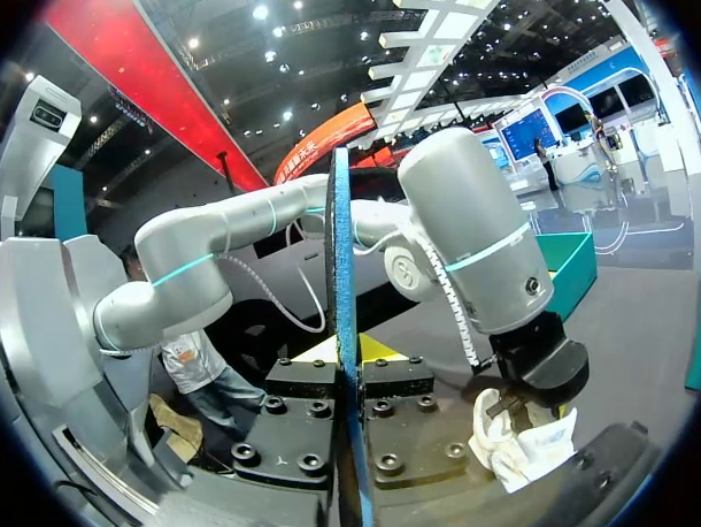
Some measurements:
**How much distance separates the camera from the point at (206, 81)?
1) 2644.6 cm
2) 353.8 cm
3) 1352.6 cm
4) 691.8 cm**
2

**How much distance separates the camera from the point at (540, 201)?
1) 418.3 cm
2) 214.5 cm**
1

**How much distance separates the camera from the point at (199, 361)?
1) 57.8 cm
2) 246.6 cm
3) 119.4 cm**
3

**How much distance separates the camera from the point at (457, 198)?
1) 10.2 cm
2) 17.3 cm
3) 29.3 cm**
2

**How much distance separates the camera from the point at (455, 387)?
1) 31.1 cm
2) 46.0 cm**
2

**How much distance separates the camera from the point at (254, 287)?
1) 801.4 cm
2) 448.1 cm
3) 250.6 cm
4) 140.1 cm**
3

